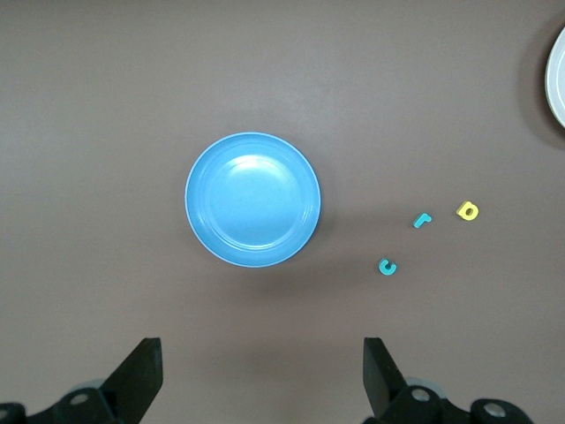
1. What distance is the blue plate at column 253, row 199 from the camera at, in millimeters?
about 512 millimeters
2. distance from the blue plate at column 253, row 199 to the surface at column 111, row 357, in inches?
about 14.5 inches
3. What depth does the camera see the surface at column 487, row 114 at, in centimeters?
about 48.1 centimeters
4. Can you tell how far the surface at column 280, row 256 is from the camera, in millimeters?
about 511 millimeters
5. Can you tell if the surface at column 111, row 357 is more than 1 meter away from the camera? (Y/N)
N
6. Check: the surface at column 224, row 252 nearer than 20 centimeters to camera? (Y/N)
N
